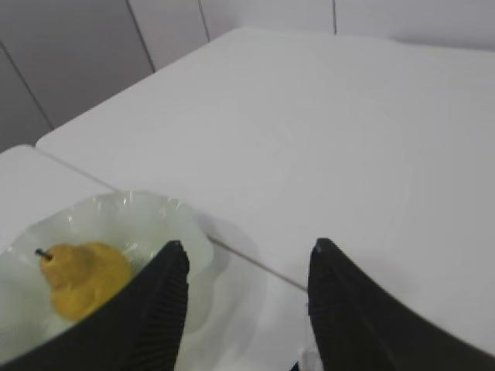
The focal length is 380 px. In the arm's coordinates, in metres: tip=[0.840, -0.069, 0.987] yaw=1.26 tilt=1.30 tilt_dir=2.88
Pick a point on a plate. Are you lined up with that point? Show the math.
Plate: pixel (179, 225)
Spot straight below the gripper: below the picture
Offset right in the picture ≈ -0.093 m
Offset up in the picture ≈ 0.185 m
Picture right, in the arm's axes = (cos(yaw), sin(yaw)) = (cos(1.26), sin(1.26)) = (0.306, 0.952)
Picture up, in the arm's axes = (-sin(yaw), cos(yaw)) = (-0.952, 0.306)
Move = offset right × picture right + offset up × picture up = -0.093 × (0.306, 0.952) + 0.185 × (-0.952, 0.306) = (-0.205, -0.032) m
Target = tip + move = (0.840, -0.069) + (-0.205, -0.032) = (0.635, -0.101) m
Length of the move = √((-0.205)² + (-0.032)²) = 0.207 m
Lined up (within 0.02 m)? 0.207 ≥ 0.02, so no
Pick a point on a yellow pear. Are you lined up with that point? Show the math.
Yellow pear: pixel (81, 277)
Spot straight below the gripper: below the picture
Offset right in the picture ≈ -0.164 m
Offset up in the picture ≈ 0.118 m
Picture right, in the arm's axes = (cos(yaw), sin(yaw)) = (cos(1.26), sin(1.26)) = (0.306, 0.952)
Picture up, in the arm's axes = (-sin(yaw), cos(yaw)) = (-0.952, 0.306)
Move = offset right × picture right + offset up × picture up = -0.164 × (0.306, 0.952) + 0.118 × (-0.952, 0.306) = (-0.163, -0.120) m
Target = tip + move = (0.840, -0.069) + (-0.163, -0.120) = (0.677, -0.189) m
Length of the move = √((-0.163)² + (-0.120)²) = 0.202 m
Lined up (within 0.02 m)? 0.202 ≥ 0.02, so no
